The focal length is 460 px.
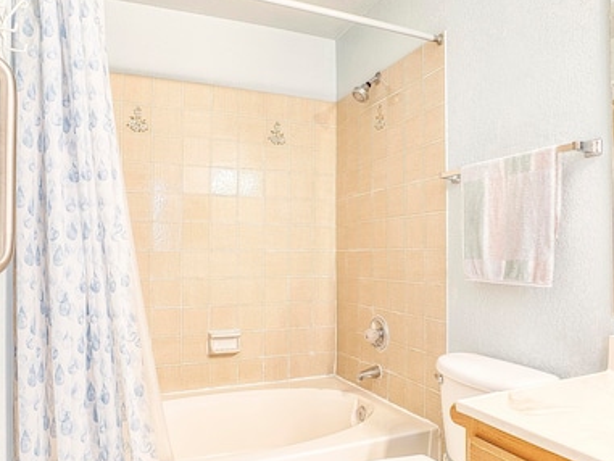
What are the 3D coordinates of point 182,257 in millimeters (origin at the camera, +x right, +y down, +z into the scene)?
(-648, 147, 2470)

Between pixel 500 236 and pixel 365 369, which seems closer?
pixel 500 236

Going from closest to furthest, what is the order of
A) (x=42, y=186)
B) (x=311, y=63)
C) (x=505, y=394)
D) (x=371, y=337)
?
(x=505, y=394), (x=42, y=186), (x=371, y=337), (x=311, y=63)

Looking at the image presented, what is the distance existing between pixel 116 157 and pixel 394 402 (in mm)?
1579

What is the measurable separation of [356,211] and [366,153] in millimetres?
317

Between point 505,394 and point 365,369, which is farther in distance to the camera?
point 365,369

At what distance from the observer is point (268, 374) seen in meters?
2.57

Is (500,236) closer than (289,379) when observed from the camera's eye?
Yes

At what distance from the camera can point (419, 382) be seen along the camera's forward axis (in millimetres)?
1940

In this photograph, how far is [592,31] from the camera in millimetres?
1269

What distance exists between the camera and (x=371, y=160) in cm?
241

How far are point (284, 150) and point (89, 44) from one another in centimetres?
141

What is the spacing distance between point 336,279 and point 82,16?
1830 millimetres

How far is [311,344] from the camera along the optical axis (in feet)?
8.77

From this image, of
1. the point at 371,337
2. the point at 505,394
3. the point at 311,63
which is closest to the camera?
the point at 505,394

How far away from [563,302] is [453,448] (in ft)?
1.90

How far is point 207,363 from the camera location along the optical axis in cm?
246

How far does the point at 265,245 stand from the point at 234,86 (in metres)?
0.90

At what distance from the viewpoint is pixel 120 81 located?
7.94 feet

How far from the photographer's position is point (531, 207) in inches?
53.5

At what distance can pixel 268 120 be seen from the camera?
8.76 feet

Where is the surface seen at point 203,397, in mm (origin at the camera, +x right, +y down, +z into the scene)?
(-515, 849, 2317)

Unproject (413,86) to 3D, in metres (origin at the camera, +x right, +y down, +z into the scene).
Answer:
(0.48, -0.64, 2.07)
